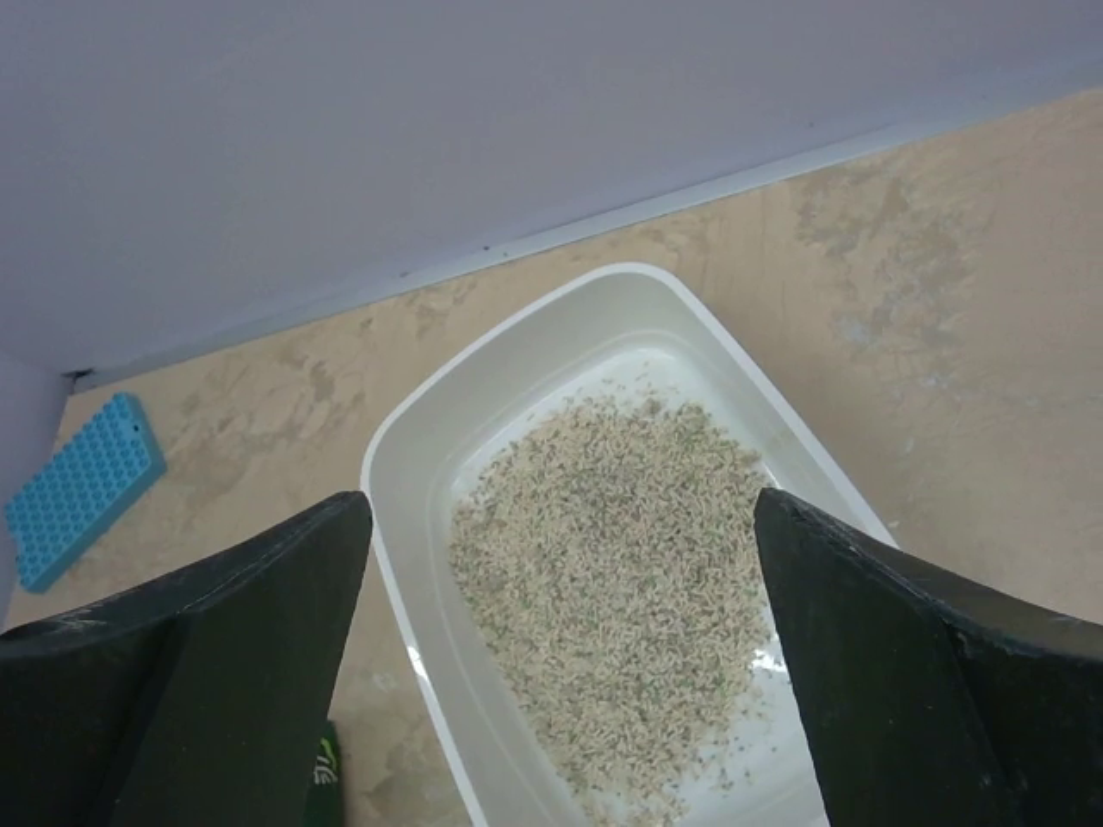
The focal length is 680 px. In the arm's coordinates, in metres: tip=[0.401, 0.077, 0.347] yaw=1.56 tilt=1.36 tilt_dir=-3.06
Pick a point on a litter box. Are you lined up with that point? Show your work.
Litter box: pixel (626, 328)
Going straight down, the gripper lands at: (773, 668)
Offset right in the image ≈ -0.072 m
Offset up in the image ≈ 0.244 m
Image right, in the arm's axes = (cos(yaw), sin(yaw)) = (cos(1.56), sin(1.56)) = (0.011, 1.000)
Image up, in the arm's axes = (-sin(yaw), cos(yaw)) = (-1.000, 0.011)
Move = offset right × image right + offset up × image up = -0.072 × (0.011, 1.000) + 0.244 × (-1.000, 0.011) = (-0.245, -0.069) m
Target = tip + move = (0.401, 0.077) + (-0.245, -0.069) = (0.156, 0.008) m
Distance to move = √((-0.245)² + (-0.069)²) = 0.255 m
Lined up (within 0.02 m)? 0.255 ≥ 0.02, so no
